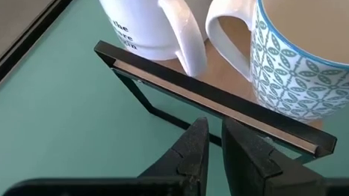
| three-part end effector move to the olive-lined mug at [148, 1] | 4.0 centimeters left, 5.3 centimeters up, 7.6 centimeters forward. |
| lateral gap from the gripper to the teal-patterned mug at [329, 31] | 7.9 centimeters right. |
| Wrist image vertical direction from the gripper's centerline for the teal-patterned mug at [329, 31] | Up. |
